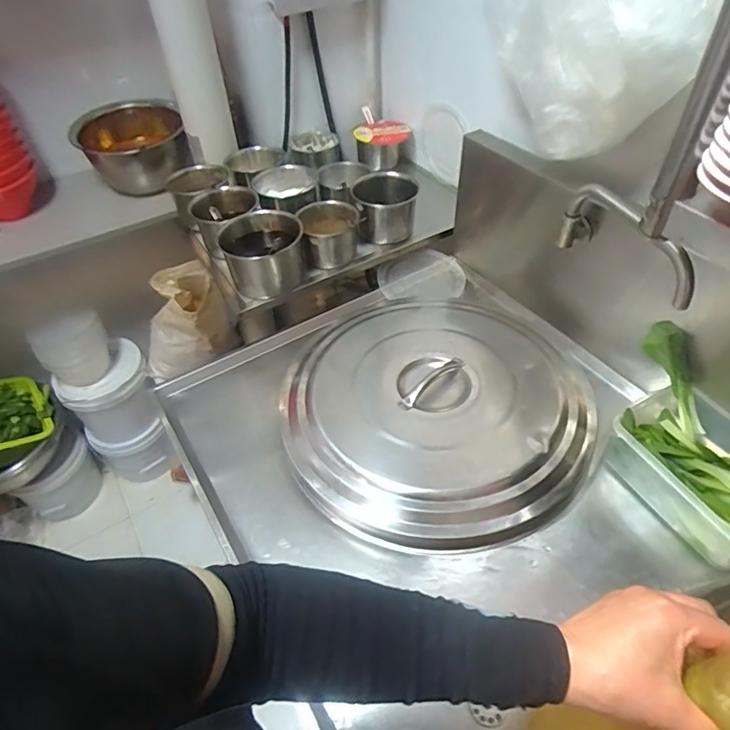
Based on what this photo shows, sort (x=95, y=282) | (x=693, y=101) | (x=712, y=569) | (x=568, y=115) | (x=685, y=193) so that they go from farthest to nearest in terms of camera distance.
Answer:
(x=95, y=282) > (x=568, y=115) > (x=712, y=569) > (x=685, y=193) > (x=693, y=101)

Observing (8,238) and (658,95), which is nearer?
(658,95)

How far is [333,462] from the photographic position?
0.727 metres

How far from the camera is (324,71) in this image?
1185 mm

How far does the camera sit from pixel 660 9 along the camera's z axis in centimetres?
59.6

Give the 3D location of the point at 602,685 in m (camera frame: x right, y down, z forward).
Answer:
(0.150, 0.203, 0.332)

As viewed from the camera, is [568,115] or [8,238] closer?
[568,115]

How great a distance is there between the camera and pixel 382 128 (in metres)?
1.206

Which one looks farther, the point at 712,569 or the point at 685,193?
the point at 712,569

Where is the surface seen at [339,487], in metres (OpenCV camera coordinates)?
(-0.034, 0.161, 0.696)

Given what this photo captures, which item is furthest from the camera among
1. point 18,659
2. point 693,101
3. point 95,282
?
point 95,282

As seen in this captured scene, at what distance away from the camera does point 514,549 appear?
0.674 meters

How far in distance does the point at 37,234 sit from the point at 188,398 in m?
0.484

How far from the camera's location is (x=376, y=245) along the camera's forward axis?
3.403 ft

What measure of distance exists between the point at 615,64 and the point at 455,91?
0.973m

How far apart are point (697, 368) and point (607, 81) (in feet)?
1.308

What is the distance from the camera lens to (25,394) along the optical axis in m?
1.350

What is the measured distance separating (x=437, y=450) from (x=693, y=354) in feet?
1.243

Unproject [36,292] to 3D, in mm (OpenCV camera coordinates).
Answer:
(-827, -183, 1324)

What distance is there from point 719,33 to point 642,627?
0.448 meters

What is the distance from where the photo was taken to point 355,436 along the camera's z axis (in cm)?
74.6

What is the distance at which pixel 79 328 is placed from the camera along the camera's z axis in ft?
3.993

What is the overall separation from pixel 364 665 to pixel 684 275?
540mm
